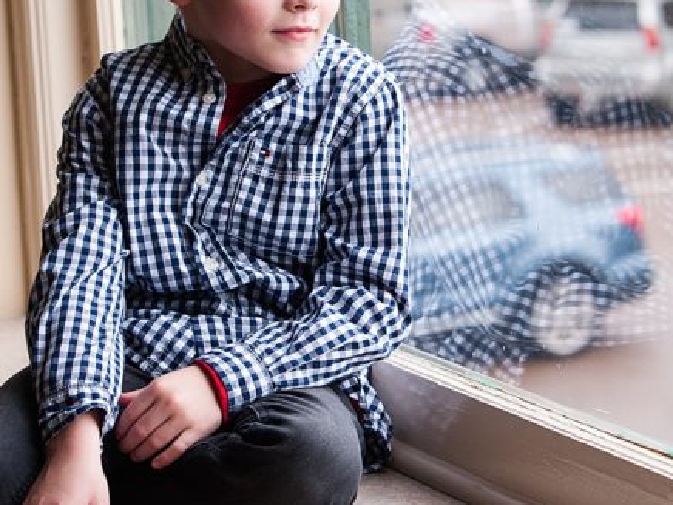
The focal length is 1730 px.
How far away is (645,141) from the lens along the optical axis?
125 centimetres

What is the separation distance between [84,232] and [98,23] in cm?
68

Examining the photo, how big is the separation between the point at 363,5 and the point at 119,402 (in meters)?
0.44

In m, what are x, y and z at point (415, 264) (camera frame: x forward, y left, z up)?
(1.56, -0.07, -0.01)

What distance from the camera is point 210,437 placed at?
4.32ft

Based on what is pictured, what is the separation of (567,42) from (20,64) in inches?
37.9

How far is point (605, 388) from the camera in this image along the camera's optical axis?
1329 millimetres

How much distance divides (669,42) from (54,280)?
1.66 ft

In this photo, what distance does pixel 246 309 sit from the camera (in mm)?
1402

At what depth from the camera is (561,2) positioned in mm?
1296

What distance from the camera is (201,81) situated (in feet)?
4.61

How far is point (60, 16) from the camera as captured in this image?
204 cm

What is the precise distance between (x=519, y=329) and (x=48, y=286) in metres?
0.38

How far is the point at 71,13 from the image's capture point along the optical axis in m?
2.04

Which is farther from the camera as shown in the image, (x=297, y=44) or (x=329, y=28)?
(x=329, y=28)

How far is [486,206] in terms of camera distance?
4.74 ft

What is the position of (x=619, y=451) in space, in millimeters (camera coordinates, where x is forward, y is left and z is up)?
(1296, -210, -148)

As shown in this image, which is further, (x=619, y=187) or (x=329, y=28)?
(x=329, y=28)

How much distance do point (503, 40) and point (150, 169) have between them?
0.99 feet

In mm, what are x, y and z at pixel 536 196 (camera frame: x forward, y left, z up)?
(1382, -159, 44)

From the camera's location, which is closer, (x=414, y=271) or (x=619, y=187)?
(x=619, y=187)
